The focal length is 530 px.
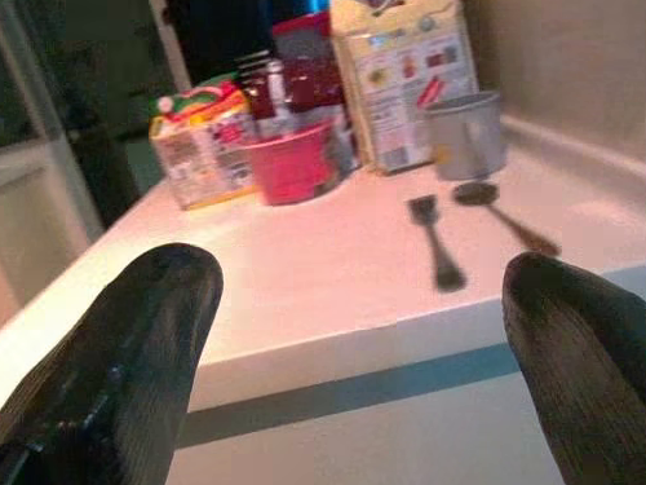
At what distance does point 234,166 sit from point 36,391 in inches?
27.17

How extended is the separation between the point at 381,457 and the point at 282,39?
607 mm

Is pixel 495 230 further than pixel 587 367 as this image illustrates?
Yes

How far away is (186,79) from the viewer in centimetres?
86.4

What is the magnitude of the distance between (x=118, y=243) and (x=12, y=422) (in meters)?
0.662

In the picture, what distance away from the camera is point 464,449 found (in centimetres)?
40.2

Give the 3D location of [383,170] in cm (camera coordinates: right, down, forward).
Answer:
(7.4, -9.0, 65.5)

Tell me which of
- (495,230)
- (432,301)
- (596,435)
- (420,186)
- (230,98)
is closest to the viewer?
(596,435)

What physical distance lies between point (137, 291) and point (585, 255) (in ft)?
1.136

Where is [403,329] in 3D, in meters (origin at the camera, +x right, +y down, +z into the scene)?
(0.052, 0.056, 0.345)

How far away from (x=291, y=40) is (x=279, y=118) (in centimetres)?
13.7

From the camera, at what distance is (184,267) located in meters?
0.090

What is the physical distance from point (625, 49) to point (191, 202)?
556 millimetres

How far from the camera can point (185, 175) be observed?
735 mm

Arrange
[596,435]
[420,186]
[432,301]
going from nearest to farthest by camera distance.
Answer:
[596,435], [432,301], [420,186]

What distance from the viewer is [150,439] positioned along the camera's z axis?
0.072 meters

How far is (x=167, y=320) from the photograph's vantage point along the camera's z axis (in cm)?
7.8

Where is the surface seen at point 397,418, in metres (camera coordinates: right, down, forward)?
(0.054, 0.127, 0.388)

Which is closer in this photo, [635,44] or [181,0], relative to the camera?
[635,44]

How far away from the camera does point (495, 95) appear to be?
570mm

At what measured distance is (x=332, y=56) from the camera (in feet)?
2.383

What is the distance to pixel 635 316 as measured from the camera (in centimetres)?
7.3

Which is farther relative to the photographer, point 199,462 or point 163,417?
point 199,462
